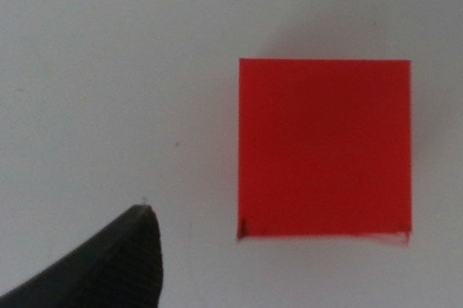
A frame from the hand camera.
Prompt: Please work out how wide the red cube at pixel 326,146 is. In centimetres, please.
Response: ~5.1 centimeters

